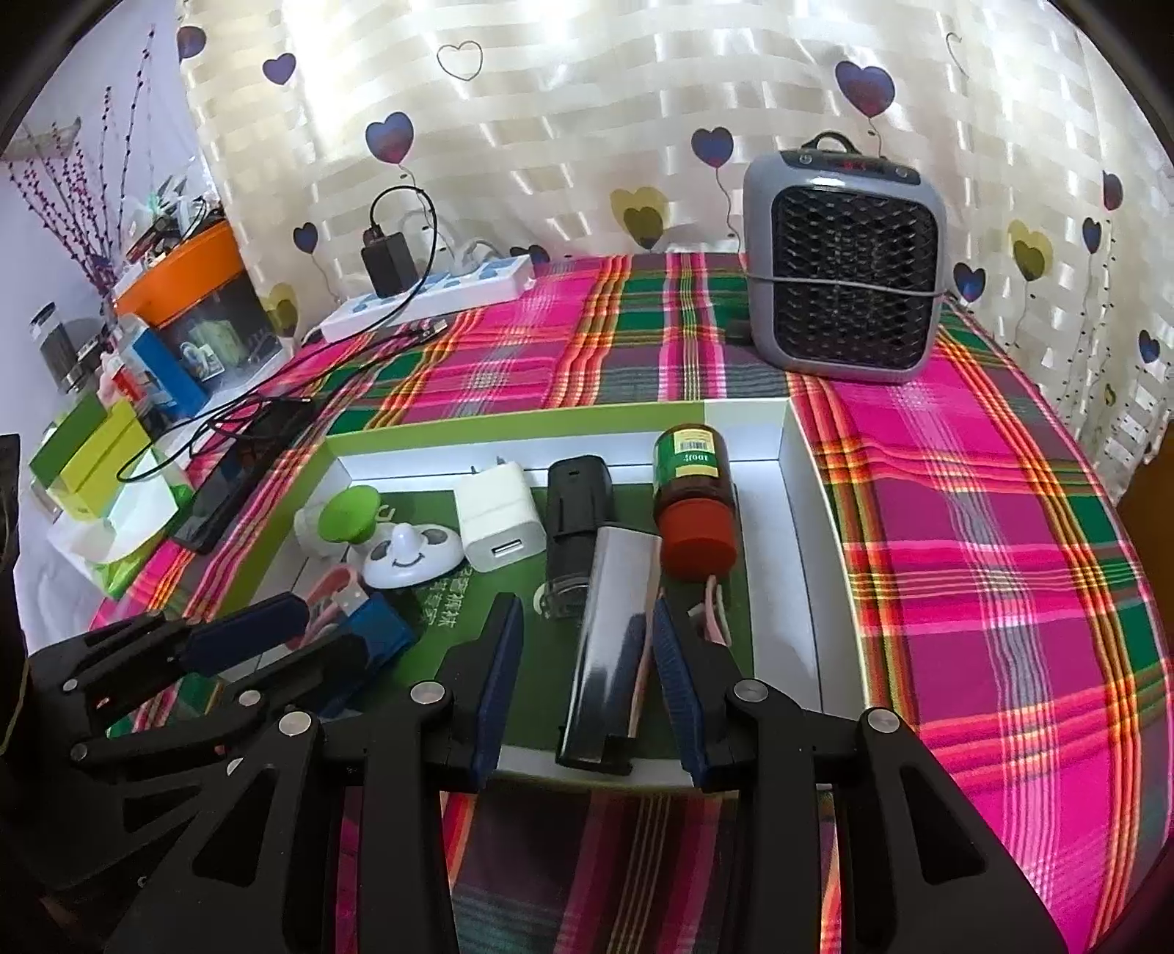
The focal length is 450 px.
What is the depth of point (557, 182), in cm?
39.4
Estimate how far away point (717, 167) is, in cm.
34.9
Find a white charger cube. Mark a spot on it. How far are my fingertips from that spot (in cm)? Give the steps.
Where the fingertips would meet: at (587, 616), depth ~ 12.9 cm
White charger cube: at (503, 531), depth ~ 16.8 cm
Ahead = object depth - fingertip depth = 16.8 - 12.9 = 3.9 cm
Right of the fingertips ~ -3.1 cm
Down from the fingertips ~ -2.2 cm
Straight-line distance = sqrt(ahead**2 + right**2 + down**2) = sqrt(3.9**2 + (-3.1)**2 + (-2.2)**2) = 5.4 cm
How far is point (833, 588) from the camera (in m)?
0.12
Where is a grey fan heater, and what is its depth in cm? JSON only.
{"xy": [845, 233], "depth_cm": 16.8}
